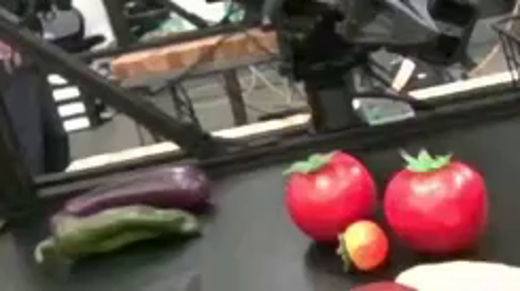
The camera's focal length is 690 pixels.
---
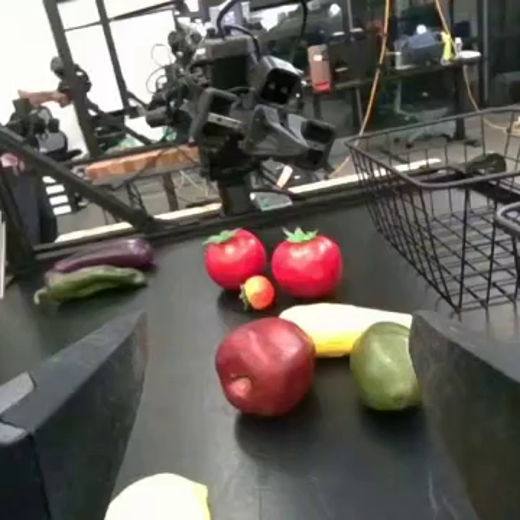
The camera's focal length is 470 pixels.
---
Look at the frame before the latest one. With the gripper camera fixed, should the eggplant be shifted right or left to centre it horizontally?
right
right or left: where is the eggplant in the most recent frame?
left
